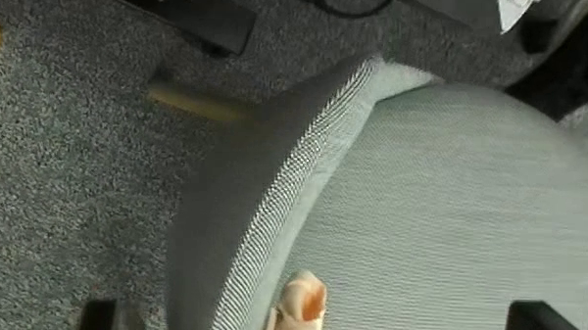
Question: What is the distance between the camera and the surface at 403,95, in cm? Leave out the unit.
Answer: 81.9

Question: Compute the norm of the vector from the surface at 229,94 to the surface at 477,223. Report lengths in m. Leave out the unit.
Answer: 0.530

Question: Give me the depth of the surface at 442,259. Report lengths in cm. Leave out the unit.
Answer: 81.4

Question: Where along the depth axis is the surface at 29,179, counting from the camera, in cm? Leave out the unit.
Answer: 112.0

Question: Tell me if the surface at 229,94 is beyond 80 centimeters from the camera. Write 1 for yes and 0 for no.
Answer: 1

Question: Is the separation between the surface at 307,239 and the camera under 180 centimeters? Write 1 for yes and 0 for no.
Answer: 1

